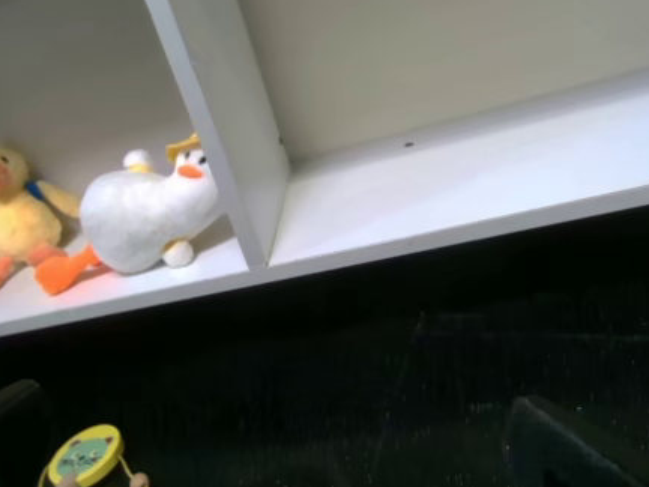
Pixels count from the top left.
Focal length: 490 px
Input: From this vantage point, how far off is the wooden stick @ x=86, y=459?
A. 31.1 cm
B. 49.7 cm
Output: A
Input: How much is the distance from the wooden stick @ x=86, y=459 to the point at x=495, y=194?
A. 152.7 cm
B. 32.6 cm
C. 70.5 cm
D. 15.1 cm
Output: B
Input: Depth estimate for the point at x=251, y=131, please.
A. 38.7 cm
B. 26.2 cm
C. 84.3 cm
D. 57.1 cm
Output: A
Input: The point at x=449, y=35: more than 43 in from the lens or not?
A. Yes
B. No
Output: B
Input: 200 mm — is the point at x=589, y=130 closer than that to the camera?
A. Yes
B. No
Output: B
